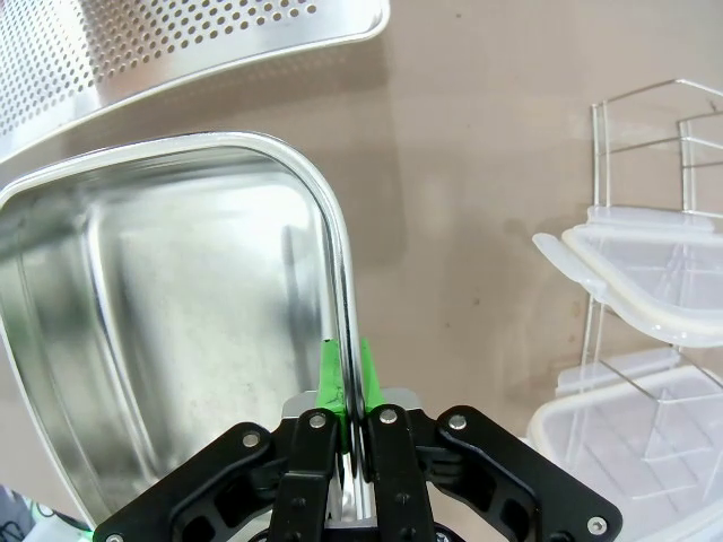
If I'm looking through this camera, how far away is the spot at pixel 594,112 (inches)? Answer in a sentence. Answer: From the lens, the spot at pixel 594,112 is about 9.9 inches away.
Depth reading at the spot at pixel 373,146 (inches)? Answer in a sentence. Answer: The spot at pixel 373,146 has a depth from the camera of 10.7 inches.
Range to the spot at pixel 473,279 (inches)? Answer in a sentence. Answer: The distance from the camera to the spot at pixel 473,279 is 11.1 inches.
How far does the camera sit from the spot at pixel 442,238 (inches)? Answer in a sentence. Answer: The depth of the spot at pixel 442,238 is 11.0 inches.
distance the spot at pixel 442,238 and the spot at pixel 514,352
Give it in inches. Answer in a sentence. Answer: distance from the spot at pixel 442,238 to the spot at pixel 514,352 is roughly 4.0 inches
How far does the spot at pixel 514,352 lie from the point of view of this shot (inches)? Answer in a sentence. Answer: In this image, the depth of the spot at pixel 514,352 is roughly 11.3 inches.
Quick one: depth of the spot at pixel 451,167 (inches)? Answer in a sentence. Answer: The estimated depth of the spot at pixel 451,167 from the camera is 10.6 inches.
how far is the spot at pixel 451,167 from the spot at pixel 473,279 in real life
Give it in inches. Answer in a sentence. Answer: The distance separating the spot at pixel 473,279 and the spot at pixel 451,167 is roughly 3.1 inches.
